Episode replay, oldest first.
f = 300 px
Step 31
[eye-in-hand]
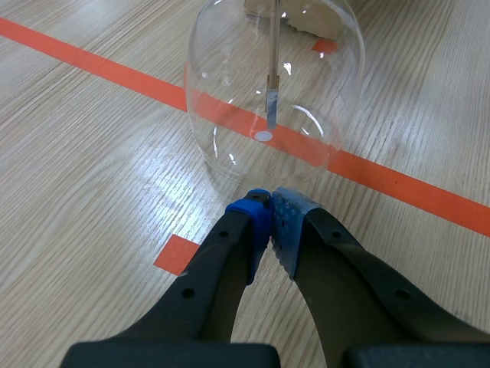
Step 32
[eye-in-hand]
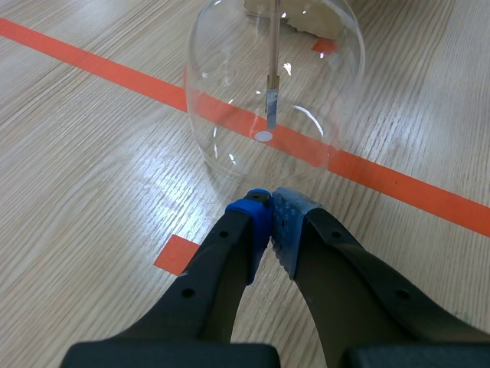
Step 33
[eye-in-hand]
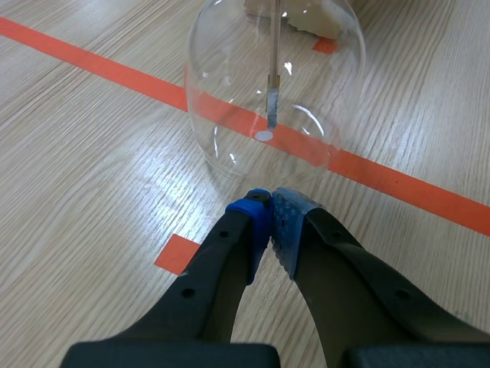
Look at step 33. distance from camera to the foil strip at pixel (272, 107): 0.173 m.
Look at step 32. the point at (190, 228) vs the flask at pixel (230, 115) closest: The point at (190, 228).
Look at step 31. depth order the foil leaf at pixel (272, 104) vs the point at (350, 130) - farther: The point at (350, 130).
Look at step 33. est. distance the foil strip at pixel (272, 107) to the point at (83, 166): 0.126 m.
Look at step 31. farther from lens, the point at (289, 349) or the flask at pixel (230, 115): The flask at pixel (230, 115).
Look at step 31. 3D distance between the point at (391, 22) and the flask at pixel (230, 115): 0.184 m.
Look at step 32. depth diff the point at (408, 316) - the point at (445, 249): -0.091 m.
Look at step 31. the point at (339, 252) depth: 0.095 m.
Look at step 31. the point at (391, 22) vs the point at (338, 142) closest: The point at (338, 142).
